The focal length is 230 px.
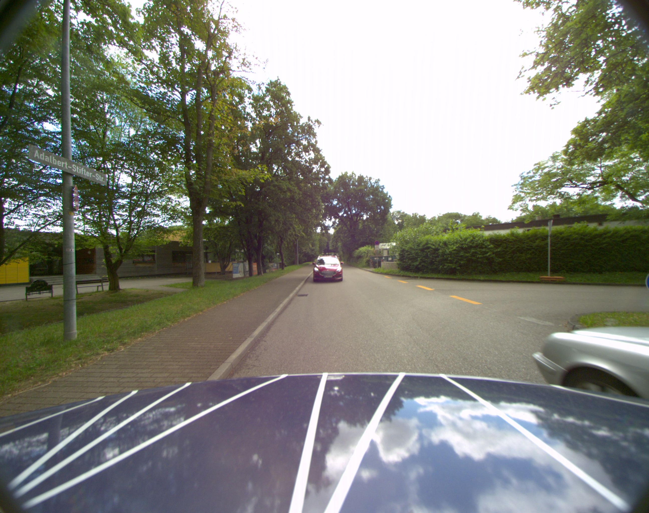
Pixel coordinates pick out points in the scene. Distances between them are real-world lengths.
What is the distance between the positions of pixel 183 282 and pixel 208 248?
996 cm

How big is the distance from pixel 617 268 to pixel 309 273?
60.0 feet

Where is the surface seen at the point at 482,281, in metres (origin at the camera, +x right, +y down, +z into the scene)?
(8.85, 1.26, 12.89)

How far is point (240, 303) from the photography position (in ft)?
25.4

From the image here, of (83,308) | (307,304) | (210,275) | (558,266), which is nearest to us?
(307,304)

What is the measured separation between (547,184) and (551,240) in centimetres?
785

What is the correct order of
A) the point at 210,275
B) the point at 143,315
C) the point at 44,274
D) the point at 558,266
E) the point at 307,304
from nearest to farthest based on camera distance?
the point at 143,315, the point at 307,304, the point at 558,266, the point at 44,274, the point at 210,275

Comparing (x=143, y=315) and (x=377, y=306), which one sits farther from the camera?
(x=377, y=306)

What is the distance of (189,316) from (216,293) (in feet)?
10.5

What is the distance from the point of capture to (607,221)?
1682 cm

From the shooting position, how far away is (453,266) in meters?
14.0

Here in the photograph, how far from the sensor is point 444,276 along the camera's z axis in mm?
14750

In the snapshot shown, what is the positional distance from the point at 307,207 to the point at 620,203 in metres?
25.4

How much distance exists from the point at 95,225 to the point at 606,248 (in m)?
26.7

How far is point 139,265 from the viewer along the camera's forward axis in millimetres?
23397

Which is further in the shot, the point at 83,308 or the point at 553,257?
the point at 553,257

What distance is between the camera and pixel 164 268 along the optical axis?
2575cm

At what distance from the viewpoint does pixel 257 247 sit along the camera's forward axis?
1675 cm

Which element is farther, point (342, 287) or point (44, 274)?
point (44, 274)

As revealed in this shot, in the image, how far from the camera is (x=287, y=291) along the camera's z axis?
34.1 ft

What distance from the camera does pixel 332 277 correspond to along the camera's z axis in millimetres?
14065

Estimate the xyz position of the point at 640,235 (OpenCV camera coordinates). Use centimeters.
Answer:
(1467, -110, 1062)

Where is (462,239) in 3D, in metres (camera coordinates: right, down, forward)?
(8.47, -1.19, 14.12)
